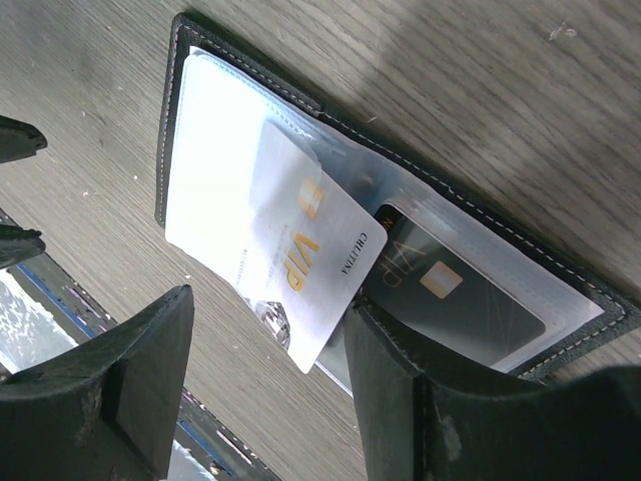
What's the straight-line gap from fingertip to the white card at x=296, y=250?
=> about 20 millimeters
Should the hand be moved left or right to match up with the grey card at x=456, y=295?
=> right
